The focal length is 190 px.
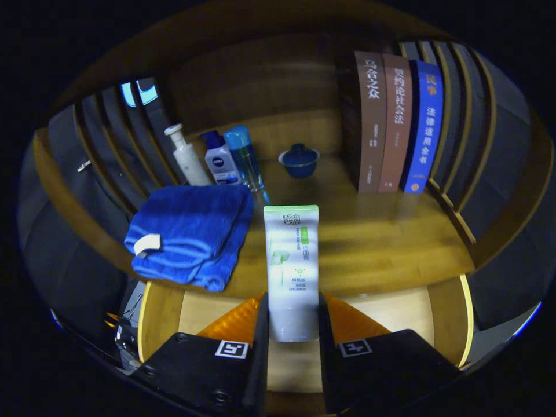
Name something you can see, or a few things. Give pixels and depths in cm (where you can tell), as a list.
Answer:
- small blue lidded cup (299, 161): 31.8 cm
- open drawer (406, 306): 22.9 cm
- dark-capped white bottle (220, 159): 33.7 cm
- clear blue bottle (244, 156)
- folded blue towel (188, 235): 21.6 cm
- white pump bottle (186, 156): 31.4 cm

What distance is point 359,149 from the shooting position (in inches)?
9.86

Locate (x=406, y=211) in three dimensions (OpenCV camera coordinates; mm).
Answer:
(197, 4, 245)

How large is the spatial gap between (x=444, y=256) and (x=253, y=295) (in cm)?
25.6

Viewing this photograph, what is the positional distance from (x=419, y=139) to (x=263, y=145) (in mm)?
330

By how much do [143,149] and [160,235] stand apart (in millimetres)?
211

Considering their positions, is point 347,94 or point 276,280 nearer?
point 276,280

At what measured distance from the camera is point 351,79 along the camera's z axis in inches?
7.43

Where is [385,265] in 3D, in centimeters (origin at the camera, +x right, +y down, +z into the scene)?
(12.8, 7.8, 19.2)

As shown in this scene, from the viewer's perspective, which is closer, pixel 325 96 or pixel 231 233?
pixel 231 233

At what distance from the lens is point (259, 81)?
302 millimetres

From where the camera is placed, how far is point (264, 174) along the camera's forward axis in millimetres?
404

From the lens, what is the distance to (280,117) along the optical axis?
365mm

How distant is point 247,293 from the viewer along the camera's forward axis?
0.207 m

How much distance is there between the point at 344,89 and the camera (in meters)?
0.246

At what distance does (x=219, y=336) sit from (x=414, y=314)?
0.327 metres

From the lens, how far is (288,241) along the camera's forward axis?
12.4 centimetres

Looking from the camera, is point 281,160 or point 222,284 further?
point 281,160
